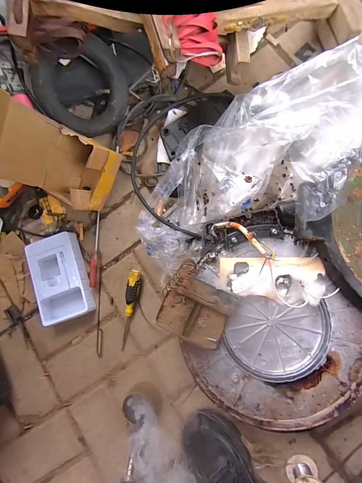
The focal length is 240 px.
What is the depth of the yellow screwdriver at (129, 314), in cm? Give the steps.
Opposite edges: (135, 269), (124, 349)
Actual span across the view ≈ 16.7 cm
Span in the image = √((135 − 124)² + (349 − 269)²) = 81 px
Distance from the camera = focal length × actual span ÷ span in the image = 240 × 16.7 ÷ 81 = 49.5 cm
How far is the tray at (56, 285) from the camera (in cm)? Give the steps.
Opposite edges: (47, 237), (70, 319)
Actual span across the view ≈ 18.4 cm
Span in the image = √((70 − 47)² + (319 − 237)²) = 85 px
Distance from the camera = focal length × actual span ÷ span in the image = 240 × 18.4 ÷ 85 = 52.0 cm
